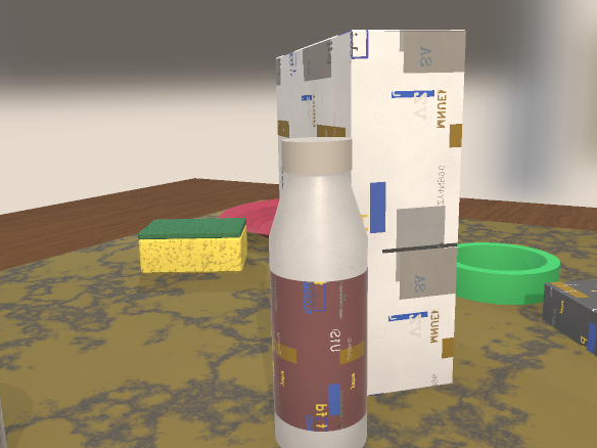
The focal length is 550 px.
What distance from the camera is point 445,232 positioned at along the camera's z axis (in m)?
0.288

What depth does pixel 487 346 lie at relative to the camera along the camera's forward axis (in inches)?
13.99

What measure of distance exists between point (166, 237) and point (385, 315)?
0.275 meters

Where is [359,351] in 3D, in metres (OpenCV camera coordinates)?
(0.026, 0.055, 0.241)

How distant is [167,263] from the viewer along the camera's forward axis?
51.0 centimetres

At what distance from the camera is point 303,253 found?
0.736 ft

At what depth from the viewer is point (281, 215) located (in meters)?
0.232

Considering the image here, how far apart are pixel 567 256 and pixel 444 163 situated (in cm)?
33.3

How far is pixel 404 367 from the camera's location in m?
0.299

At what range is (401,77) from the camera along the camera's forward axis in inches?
10.42

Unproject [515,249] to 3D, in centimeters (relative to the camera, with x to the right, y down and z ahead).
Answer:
(19.0, 2.2, 49.1)

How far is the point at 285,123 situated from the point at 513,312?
215 mm

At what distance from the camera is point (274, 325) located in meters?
0.244

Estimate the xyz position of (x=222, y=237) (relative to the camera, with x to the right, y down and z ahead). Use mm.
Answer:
(-70, 13, 505)

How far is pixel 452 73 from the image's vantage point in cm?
27.1

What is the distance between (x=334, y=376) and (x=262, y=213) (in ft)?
1.657
